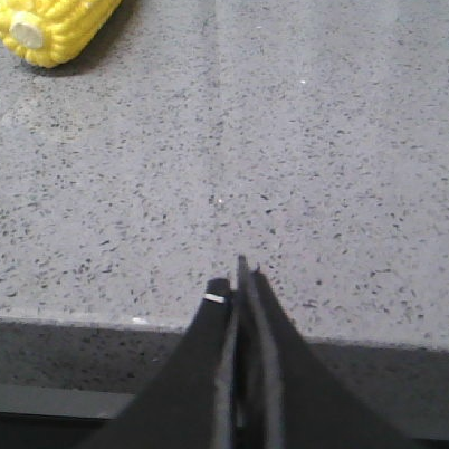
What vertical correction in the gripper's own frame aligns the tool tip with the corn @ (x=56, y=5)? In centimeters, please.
4.9 up
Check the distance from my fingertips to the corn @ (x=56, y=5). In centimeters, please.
22.9
